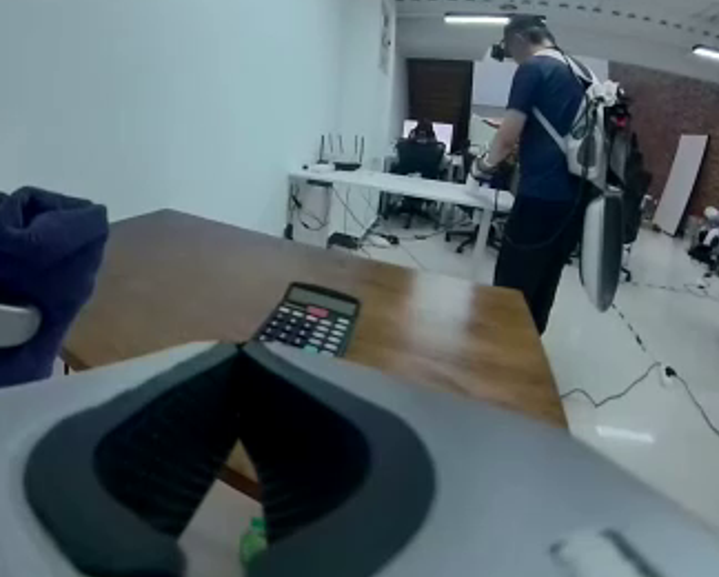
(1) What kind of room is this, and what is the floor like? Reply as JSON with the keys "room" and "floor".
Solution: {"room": "office or lab workspace", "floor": "shiny and white"}
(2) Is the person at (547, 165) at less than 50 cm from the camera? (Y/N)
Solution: N
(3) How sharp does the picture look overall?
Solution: Somewhat soft and blurry
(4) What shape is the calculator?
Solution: The calculator is a flat rectangle.
